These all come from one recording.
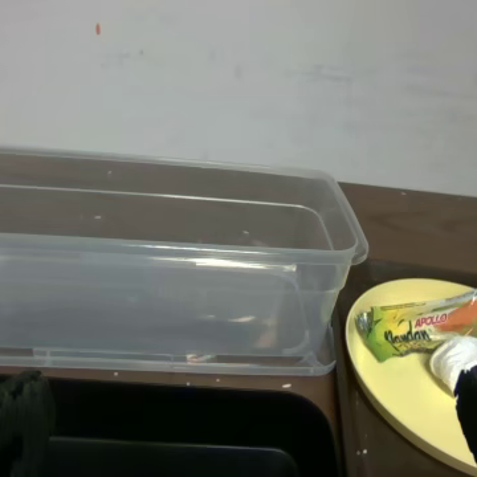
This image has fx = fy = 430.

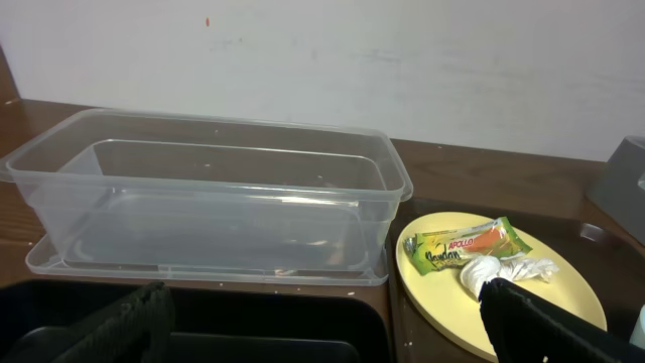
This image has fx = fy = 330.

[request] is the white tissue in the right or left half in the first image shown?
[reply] right
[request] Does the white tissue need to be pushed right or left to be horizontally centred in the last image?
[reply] left
